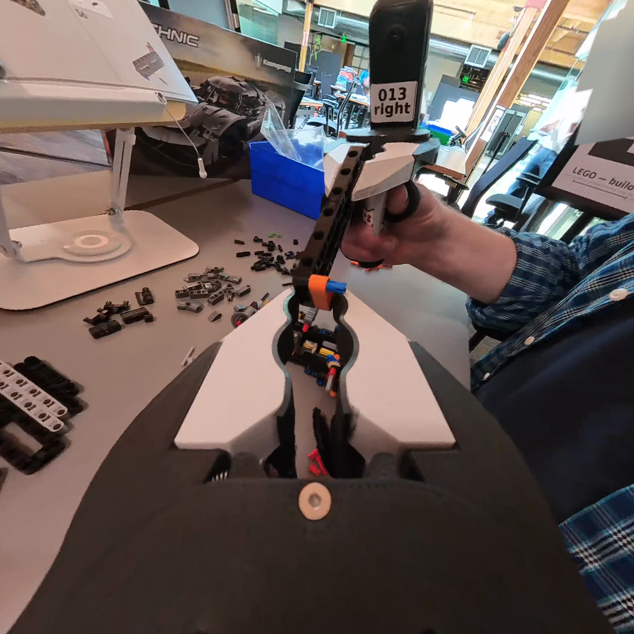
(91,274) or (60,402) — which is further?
(91,274)

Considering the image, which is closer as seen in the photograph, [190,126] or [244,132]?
[190,126]

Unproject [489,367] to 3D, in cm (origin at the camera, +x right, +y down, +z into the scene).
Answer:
(23.0, 6.7, 35.4)

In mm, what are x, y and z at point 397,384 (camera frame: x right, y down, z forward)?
(23, 20, 78)

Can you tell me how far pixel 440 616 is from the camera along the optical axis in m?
0.037

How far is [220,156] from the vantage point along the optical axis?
2.052 feet

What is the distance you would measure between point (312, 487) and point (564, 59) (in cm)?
720.9

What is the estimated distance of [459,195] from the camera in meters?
1.907

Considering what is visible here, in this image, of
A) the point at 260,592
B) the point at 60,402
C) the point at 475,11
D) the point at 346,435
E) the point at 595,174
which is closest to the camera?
the point at 260,592

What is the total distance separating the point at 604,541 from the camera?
0.156 m

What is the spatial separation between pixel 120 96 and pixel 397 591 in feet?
1.334

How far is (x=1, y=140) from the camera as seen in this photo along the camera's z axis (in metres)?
2.283

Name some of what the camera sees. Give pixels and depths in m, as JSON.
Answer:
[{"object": "plaid sleeve", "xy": [548, 274], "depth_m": 0.321}, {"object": "long black Technic beam", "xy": [334, 212], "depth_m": 0.135}, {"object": "white stand", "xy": [86, 240], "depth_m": 0.351}, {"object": "orange connector", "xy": [319, 292], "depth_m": 0.117}, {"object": "partly built chassis", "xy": [315, 346], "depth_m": 0.301}]

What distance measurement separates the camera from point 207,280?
36.2 cm

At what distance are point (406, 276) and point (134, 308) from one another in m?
0.429

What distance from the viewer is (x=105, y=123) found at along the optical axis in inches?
10.72

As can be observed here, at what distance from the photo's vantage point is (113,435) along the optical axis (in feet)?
0.676

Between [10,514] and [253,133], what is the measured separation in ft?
2.380
